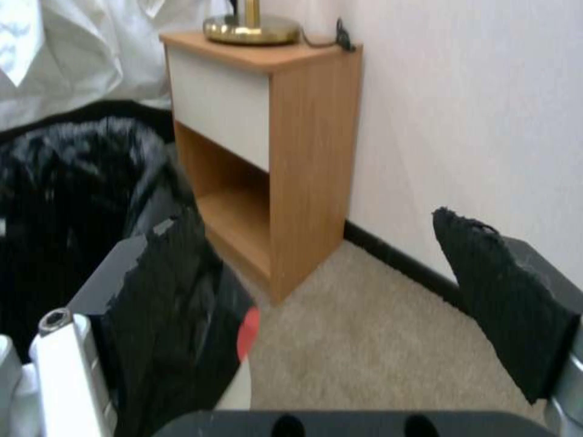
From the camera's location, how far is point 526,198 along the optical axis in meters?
0.611

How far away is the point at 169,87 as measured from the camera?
2.567 feet

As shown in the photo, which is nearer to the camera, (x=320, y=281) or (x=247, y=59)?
(x=247, y=59)

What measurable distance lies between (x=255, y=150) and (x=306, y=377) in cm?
37.1

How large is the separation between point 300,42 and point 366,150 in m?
0.283

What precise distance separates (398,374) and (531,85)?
0.499 metres

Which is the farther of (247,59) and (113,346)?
(247,59)

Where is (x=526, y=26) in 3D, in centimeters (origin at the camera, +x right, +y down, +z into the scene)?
(42.9, -26.3, 54.6)

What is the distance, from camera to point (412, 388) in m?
0.610

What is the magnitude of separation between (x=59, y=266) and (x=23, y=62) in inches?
15.65

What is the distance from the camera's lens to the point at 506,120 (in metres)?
0.600

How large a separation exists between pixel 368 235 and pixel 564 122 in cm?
47.0

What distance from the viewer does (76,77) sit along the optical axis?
2.080 ft

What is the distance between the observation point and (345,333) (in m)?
0.698

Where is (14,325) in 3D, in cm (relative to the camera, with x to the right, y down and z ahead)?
(-28.7, 8.4, 30.4)

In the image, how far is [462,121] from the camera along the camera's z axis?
65.4 cm

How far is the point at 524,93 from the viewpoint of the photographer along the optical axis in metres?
0.571

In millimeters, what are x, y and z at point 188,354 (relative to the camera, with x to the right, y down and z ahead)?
(-77, 76, 218)

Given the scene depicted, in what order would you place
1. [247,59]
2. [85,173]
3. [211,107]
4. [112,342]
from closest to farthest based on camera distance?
1. [112,342]
2. [85,173]
3. [247,59]
4. [211,107]

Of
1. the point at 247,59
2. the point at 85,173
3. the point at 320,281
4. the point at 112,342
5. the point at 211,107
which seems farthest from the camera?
the point at 320,281

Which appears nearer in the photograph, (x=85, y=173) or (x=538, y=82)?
(x=85, y=173)

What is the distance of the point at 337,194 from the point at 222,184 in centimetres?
39.3

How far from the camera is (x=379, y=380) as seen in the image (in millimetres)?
620
